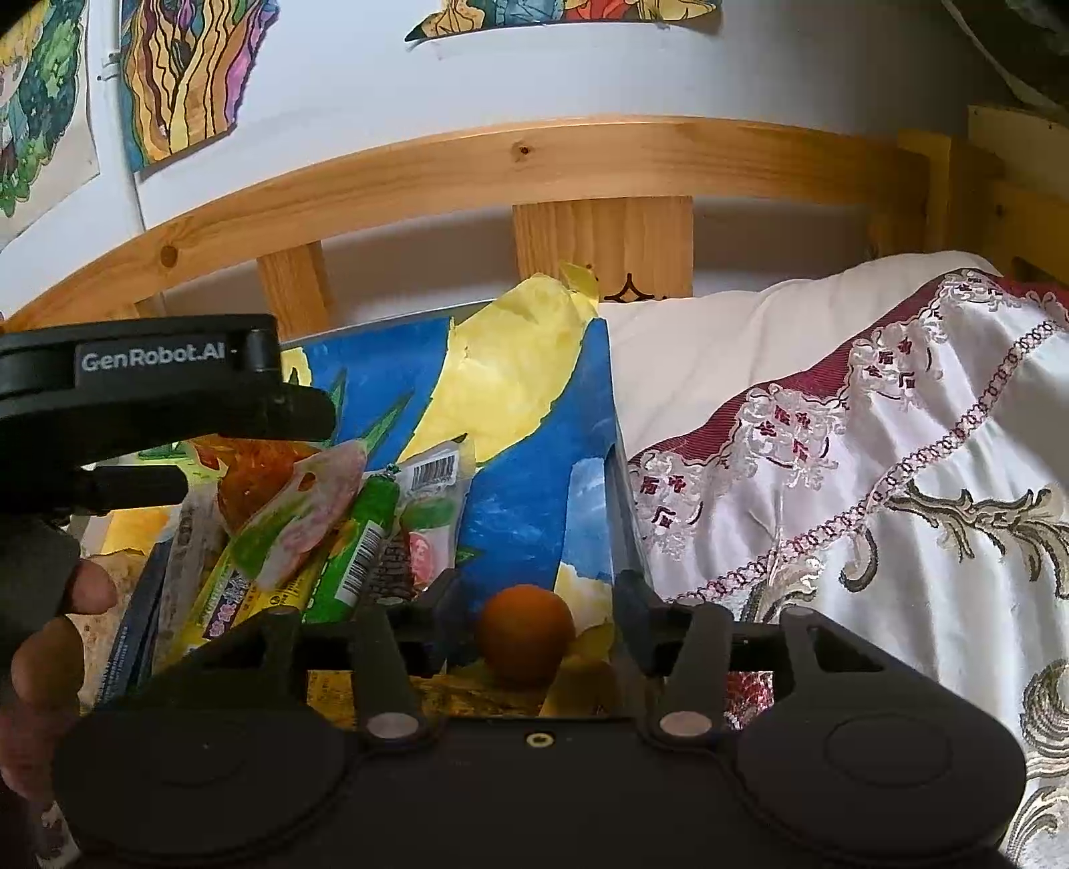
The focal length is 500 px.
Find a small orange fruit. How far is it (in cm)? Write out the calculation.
Position in the image: (525, 632)
Endpoints: (481, 613), (564, 655)
Span in pixels = √((564 − 481)² + (655 − 613)²) = 93 px
Real span ≈ 3.1 cm
Distance = focal length × real span / span in pixels = 500 × 3.1 / 93 = 16.7 cm
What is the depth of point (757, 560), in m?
0.174
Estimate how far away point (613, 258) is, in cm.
30.1
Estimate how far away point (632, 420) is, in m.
0.233
